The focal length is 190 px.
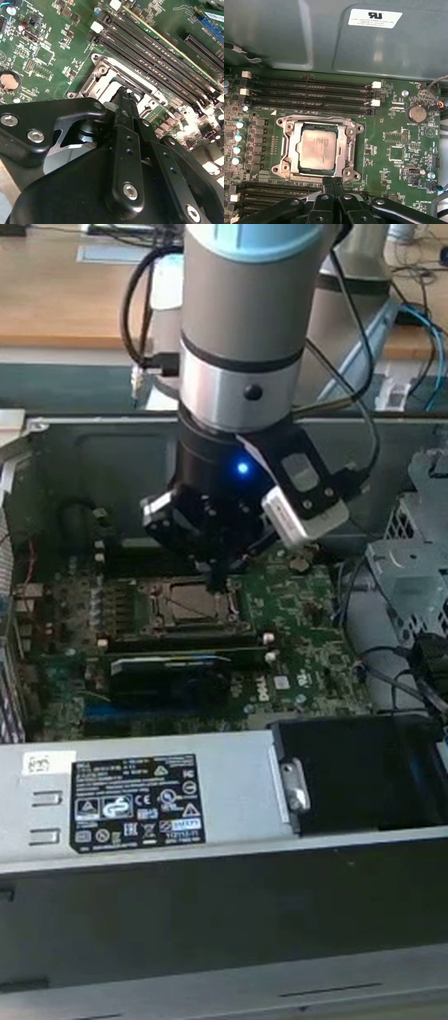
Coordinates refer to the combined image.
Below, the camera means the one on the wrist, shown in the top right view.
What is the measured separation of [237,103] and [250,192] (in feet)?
0.338

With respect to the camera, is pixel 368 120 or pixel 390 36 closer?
pixel 390 36

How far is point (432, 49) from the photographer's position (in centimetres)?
15.7

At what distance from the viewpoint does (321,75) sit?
0.224 metres

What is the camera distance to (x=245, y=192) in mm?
197

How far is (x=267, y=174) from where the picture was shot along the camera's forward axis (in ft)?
0.680

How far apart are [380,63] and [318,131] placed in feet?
0.320

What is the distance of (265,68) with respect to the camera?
21.9cm

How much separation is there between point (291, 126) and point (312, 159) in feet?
0.148

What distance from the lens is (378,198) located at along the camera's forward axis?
113mm

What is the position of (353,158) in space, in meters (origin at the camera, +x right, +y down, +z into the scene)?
(0.020, 0.053, 0.213)

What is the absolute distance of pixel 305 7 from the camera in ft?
0.366

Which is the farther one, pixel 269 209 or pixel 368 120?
pixel 368 120

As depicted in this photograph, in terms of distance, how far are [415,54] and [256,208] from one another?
0.226m

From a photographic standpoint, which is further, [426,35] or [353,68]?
[353,68]

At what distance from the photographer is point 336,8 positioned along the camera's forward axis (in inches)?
4.33

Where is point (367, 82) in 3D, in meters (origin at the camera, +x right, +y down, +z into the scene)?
(0.037, -0.036, 0.226)
